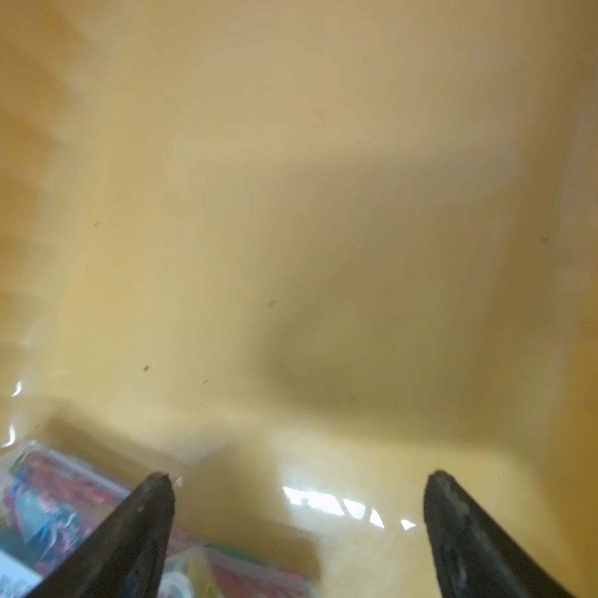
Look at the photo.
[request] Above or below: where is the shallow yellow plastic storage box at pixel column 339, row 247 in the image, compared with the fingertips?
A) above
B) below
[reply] A
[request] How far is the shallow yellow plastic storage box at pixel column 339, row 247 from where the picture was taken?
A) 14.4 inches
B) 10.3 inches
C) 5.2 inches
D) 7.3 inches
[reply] C
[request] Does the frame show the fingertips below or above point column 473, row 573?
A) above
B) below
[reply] A
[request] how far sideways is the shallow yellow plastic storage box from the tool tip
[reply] 0.6 inches right.
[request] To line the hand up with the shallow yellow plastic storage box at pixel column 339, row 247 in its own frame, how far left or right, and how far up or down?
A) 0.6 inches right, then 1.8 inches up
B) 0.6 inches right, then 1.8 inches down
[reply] A
